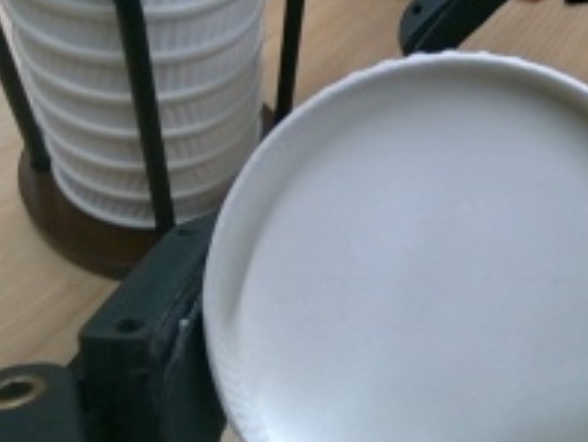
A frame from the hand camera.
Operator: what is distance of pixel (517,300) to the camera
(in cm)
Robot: roughly 7.1 cm
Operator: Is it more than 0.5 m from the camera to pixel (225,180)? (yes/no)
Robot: no
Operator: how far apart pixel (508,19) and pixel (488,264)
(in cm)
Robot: roughly 35.3 cm
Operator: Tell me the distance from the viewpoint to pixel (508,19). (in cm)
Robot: roughly 38.1 cm
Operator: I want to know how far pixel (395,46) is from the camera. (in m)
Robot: roughly 0.352 m
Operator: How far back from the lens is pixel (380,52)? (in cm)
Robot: roughly 34.8 cm
